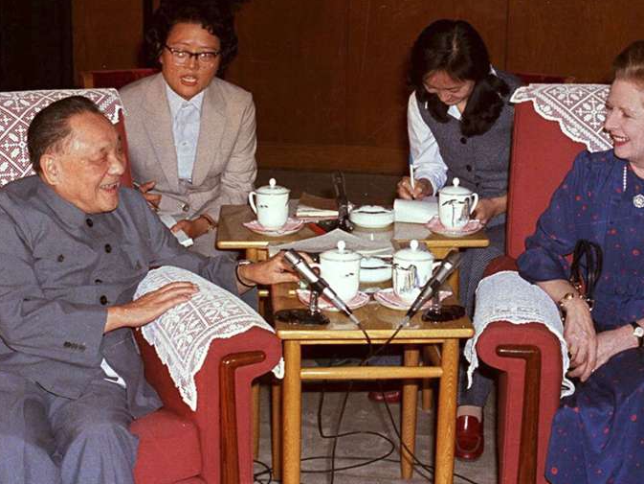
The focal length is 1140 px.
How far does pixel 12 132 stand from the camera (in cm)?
291

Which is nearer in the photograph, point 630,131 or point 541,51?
point 630,131

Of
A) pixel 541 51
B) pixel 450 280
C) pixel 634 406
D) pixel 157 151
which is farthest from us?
pixel 541 51

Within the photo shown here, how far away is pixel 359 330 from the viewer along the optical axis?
237cm

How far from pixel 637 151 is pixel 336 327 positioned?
88cm

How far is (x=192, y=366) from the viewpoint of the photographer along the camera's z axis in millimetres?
2400

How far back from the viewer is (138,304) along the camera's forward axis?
258 cm

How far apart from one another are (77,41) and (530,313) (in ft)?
18.4

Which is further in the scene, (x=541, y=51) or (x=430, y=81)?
(x=541, y=51)

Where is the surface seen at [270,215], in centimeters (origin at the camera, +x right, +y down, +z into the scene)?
(-14, -7, 311)

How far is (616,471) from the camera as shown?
2.47m

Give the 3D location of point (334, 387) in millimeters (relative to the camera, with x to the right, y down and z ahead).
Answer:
(43, 504, 3930)

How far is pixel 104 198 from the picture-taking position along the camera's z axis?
263cm

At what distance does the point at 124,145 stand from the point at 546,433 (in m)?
1.36

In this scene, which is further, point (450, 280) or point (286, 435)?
point (450, 280)

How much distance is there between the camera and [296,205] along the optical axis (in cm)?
345

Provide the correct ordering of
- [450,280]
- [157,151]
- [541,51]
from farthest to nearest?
[541,51]
[157,151]
[450,280]

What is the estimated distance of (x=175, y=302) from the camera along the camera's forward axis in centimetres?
256

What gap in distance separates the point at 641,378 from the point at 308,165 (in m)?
5.11

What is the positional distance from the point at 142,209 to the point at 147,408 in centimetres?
53

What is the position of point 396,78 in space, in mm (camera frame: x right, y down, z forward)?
(478, -1049, 7270)

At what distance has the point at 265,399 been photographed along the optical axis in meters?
3.85

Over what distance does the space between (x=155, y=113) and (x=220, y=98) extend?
0.22 meters
